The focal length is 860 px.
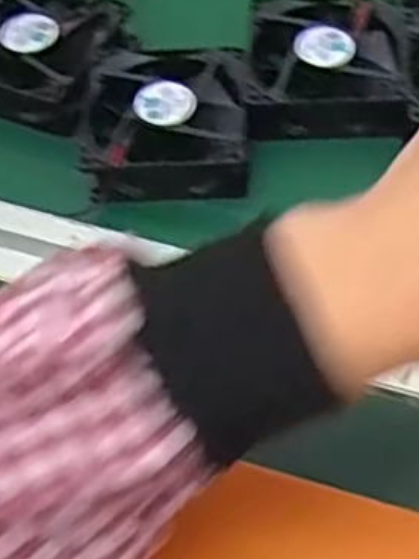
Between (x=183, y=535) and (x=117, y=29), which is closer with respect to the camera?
(x=183, y=535)

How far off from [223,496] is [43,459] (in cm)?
10.8

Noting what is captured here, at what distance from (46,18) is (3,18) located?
0.075ft

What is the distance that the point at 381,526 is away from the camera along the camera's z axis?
0.30 metres

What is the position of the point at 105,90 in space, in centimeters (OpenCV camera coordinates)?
(-5.1, -9.5, 46.4)

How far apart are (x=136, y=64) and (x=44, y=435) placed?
29.2 centimetres

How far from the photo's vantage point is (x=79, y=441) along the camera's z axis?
0.22 meters

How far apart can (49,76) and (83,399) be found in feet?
0.91

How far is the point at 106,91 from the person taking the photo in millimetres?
464

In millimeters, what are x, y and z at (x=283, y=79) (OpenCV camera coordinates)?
(38, -99, 445)

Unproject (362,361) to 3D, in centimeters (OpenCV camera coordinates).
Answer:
(4.1, 2.2, 22.7)

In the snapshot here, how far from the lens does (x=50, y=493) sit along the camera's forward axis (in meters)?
0.22

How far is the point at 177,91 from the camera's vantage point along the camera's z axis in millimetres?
445

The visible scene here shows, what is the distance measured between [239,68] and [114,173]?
87 mm

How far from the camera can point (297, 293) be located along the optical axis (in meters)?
0.23

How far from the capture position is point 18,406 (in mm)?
225

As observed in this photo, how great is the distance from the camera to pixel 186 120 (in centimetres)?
44.3

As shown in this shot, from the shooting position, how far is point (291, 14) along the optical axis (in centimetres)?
47.2

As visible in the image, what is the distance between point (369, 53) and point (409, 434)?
0.22 meters
